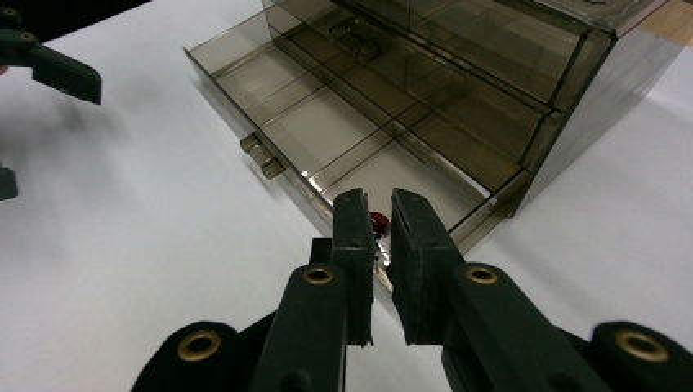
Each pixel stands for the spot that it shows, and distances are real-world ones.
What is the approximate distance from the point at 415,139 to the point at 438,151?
1.6cm

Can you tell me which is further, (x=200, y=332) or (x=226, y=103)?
(x=226, y=103)

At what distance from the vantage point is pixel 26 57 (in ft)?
0.709

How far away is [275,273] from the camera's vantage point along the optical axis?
0.182 meters

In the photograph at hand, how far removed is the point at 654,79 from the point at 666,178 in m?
0.057

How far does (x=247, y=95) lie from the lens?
0.859 ft

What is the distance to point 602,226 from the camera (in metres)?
0.178

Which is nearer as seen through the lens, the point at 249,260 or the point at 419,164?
the point at 249,260

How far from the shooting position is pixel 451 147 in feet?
0.614

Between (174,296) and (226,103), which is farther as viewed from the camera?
(226,103)

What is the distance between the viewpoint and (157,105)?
0.270 metres

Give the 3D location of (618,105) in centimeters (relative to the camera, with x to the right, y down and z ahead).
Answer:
(13.7, -4.5, 17.7)

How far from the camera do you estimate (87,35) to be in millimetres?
340

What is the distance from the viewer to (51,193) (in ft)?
0.752

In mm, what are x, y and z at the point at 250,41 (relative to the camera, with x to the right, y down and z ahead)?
(-74, -121, 278)

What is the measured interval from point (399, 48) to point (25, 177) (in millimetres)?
260

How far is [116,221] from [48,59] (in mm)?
110
